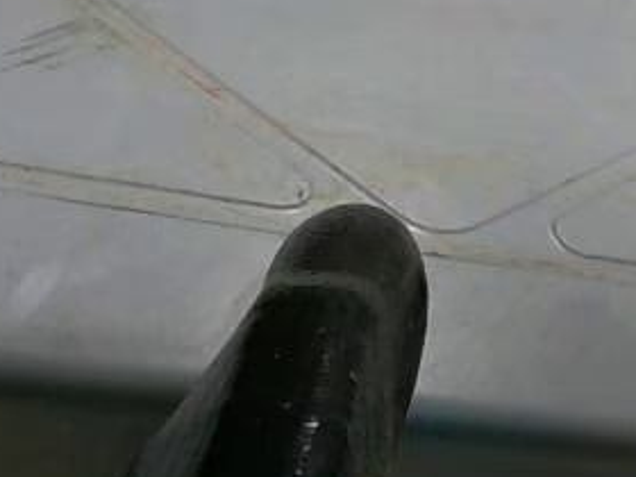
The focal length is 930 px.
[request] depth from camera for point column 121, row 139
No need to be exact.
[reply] 0.14 metres.
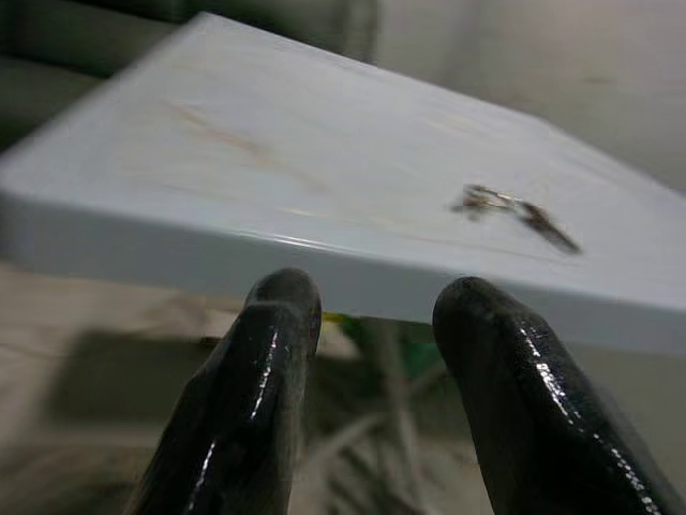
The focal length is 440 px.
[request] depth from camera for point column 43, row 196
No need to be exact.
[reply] 0.19 metres.
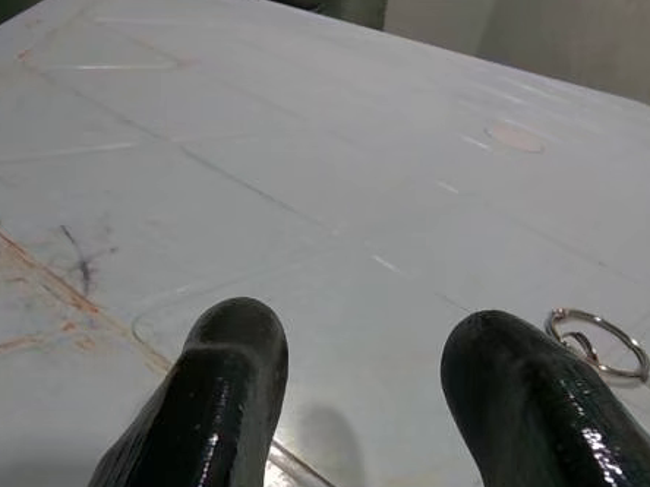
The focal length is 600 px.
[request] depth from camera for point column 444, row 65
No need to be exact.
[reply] 0.73 metres.
